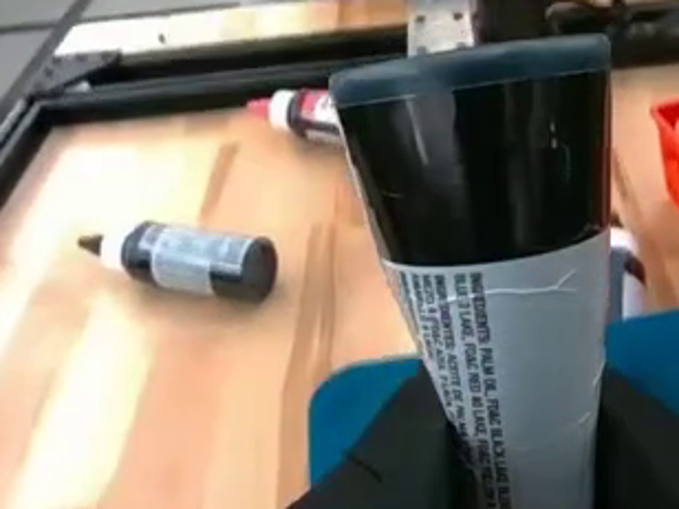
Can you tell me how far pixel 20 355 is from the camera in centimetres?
41.1

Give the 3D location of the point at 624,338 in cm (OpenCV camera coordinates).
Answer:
(11.1, 3.3, 26.5)

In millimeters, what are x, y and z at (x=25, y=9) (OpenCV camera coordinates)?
(-1198, -950, 3014)

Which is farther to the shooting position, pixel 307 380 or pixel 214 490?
pixel 307 380

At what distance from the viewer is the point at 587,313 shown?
78 millimetres

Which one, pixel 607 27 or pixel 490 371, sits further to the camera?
pixel 607 27

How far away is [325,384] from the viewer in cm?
26.8

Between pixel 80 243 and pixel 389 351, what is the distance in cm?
19.9

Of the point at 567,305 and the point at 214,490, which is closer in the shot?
the point at 567,305

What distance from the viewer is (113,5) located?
2907 millimetres

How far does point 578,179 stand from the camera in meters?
0.073

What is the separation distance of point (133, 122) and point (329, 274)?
246mm

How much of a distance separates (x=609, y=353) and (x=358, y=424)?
0.102 meters

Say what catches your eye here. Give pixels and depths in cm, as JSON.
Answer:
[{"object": "black bottle", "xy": [486, 241], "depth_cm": 7.4}]

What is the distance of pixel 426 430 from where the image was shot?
8.1 cm

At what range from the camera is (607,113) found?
77 mm

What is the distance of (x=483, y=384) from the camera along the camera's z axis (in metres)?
0.080

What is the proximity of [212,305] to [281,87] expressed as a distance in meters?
0.214
